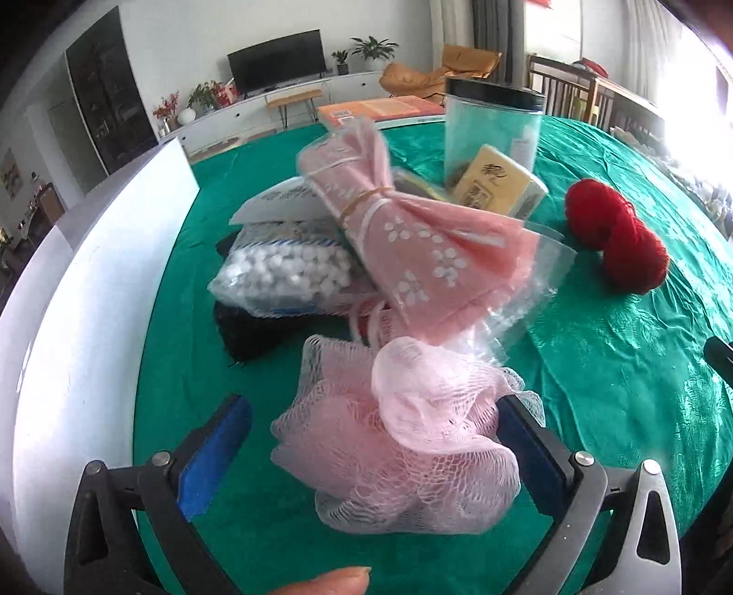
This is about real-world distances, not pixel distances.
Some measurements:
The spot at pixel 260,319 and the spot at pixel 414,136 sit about 37.6 cm from each other.
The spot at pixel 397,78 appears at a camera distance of 156.7 cm.
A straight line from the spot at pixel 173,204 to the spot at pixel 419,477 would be 36.7 cm long.
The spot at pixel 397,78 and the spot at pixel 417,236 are 211.2 cm apart.
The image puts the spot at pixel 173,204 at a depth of 27.8 cm.
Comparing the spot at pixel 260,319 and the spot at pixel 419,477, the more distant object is the spot at pixel 260,319.
